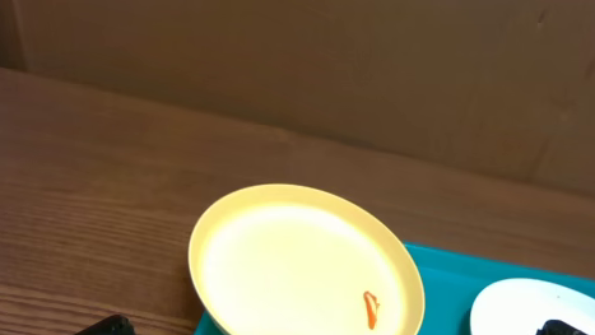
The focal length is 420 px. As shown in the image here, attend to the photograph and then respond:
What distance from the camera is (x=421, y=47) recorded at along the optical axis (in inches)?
21.32

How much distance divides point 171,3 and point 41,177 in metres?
0.28

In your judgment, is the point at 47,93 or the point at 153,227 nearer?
the point at 153,227

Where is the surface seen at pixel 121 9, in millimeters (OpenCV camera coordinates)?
(-230, -207, 579)

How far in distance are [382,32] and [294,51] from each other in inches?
4.69

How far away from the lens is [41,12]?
1.958 ft

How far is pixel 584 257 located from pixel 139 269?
47.0 cm

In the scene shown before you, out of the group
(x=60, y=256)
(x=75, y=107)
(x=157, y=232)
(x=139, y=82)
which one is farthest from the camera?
(x=139, y=82)

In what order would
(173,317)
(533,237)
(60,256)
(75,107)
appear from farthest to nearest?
(75,107)
(533,237)
(60,256)
(173,317)

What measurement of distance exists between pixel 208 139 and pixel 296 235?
0.747 ft

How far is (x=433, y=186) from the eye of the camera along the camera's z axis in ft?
1.75

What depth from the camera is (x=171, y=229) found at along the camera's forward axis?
37.4 cm

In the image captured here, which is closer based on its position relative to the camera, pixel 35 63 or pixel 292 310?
pixel 292 310

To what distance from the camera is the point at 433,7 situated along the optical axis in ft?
1.69

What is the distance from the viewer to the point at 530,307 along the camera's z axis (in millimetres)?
341

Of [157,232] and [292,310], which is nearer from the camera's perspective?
[292,310]

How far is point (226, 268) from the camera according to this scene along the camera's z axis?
31.5 centimetres

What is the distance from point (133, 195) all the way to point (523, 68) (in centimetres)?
50.2

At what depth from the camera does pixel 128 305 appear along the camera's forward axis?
295 millimetres

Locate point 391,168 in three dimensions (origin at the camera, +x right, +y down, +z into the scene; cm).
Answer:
(12.9, 0.2, 55.7)

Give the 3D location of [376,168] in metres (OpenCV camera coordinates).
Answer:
(0.106, 0.002, 0.549)

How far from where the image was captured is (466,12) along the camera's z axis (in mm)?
513

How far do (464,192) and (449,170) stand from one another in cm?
6.5
